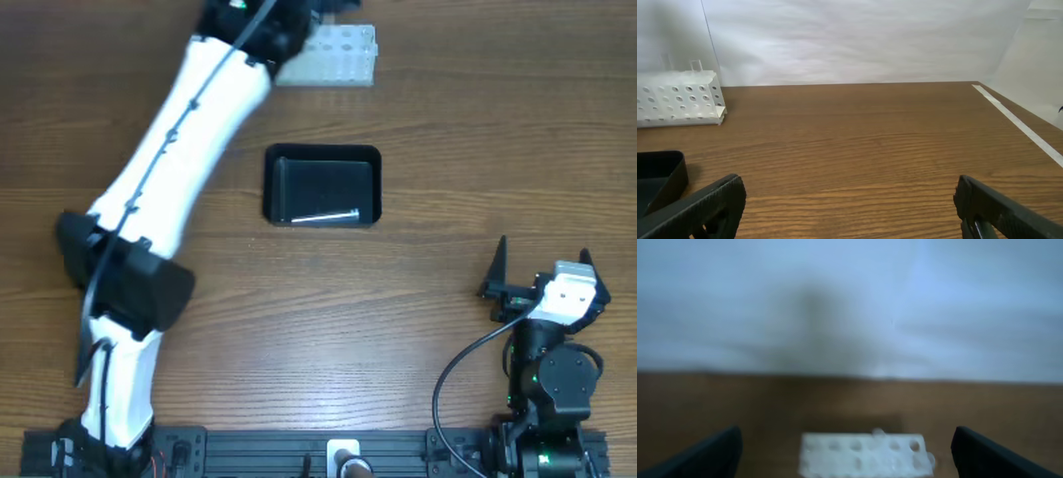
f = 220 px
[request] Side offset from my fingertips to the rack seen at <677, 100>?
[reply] Estimate: 33.2 centimetres left.
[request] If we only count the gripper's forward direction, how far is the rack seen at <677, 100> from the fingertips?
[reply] The rack seen at <677, 100> is 26.0 centimetres ahead.
